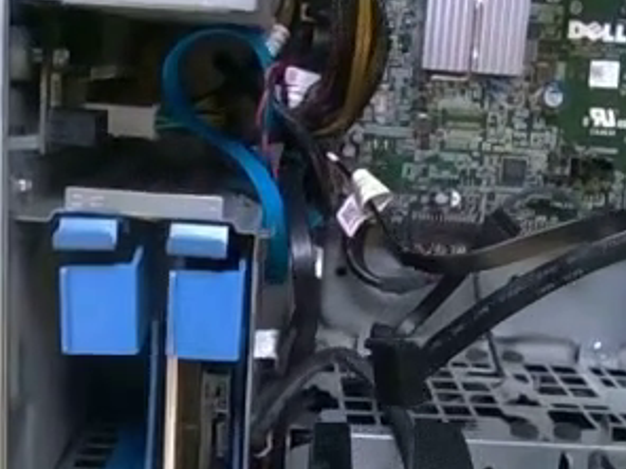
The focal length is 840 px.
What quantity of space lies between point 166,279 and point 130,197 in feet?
0.100

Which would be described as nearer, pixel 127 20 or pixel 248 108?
pixel 127 20

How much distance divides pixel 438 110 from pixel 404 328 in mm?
97

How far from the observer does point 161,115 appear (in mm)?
286

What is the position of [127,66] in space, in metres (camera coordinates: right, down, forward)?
(-0.064, -0.058, 0.286)

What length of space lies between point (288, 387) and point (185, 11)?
144mm

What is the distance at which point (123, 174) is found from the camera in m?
0.257

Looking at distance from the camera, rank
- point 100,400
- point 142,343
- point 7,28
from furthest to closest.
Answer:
point 100,400 > point 142,343 > point 7,28

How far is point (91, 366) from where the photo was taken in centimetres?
35.2

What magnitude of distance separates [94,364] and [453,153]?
179 mm

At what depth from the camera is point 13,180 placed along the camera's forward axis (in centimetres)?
22.7

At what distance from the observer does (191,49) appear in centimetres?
28.7

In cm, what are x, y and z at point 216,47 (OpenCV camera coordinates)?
(-3.4, -6.6, 29.1)

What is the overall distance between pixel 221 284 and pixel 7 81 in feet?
0.258

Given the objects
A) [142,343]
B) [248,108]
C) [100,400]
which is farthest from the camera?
[100,400]

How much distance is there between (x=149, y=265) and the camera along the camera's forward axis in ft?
0.804

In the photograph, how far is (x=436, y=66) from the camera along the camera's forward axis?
350 mm

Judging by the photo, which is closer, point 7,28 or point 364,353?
point 7,28

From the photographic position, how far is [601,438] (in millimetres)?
318

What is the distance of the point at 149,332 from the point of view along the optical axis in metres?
0.252

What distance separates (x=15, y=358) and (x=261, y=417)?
80 millimetres

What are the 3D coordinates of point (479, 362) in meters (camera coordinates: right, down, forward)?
(0.077, 0.059, 0.390)
